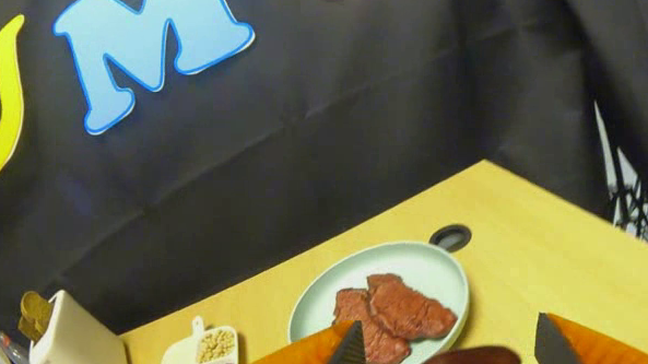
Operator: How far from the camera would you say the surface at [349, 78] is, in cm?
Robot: I'd say 57.3 cm.
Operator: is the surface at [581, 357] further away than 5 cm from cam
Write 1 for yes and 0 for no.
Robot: 1
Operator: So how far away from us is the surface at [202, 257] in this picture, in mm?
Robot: About 637 mm.
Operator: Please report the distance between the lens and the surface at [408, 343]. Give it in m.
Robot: Maybe 0.286 m.
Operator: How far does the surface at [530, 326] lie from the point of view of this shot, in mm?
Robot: Its depth is about 238 mm.
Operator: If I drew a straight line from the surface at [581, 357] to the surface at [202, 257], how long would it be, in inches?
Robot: Best guess: 25.6 in.
